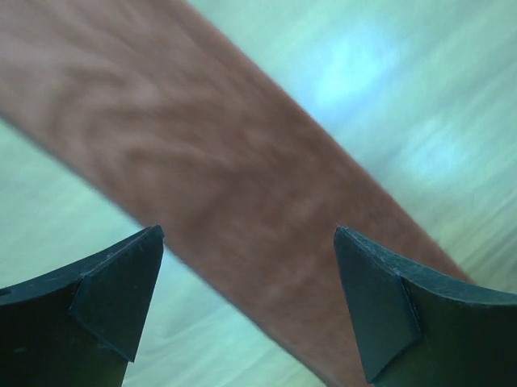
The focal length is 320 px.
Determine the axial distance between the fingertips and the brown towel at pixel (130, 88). About 127 mm
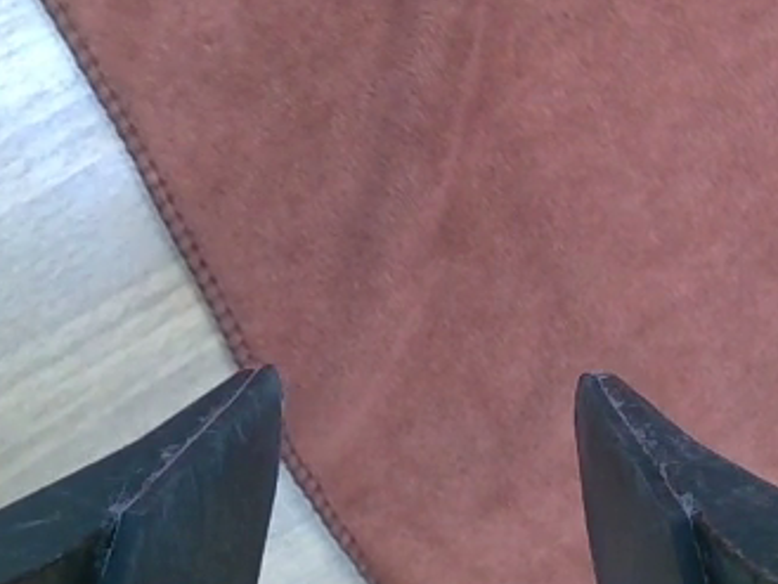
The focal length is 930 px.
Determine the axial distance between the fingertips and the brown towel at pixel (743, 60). About 136 mm
